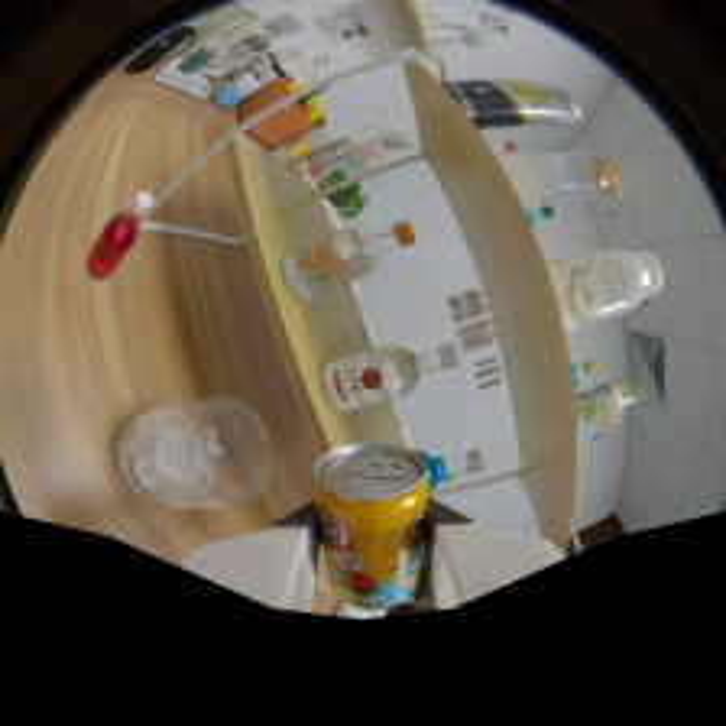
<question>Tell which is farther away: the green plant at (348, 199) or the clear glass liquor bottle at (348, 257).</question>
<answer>The green plant</answer>
